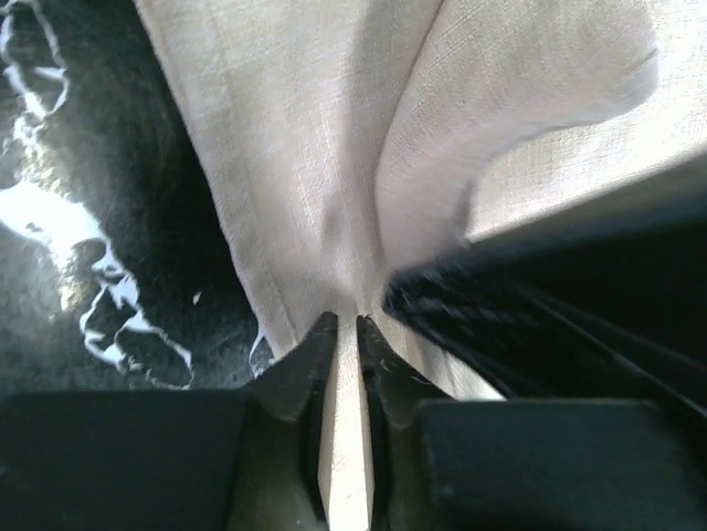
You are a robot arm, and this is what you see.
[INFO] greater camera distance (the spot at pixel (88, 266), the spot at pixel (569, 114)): the spot at pixel (569, 114)
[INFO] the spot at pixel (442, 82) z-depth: 13.3 cm
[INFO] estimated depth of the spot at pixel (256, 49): 11.2 cm
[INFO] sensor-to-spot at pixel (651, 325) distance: 7.2 cm
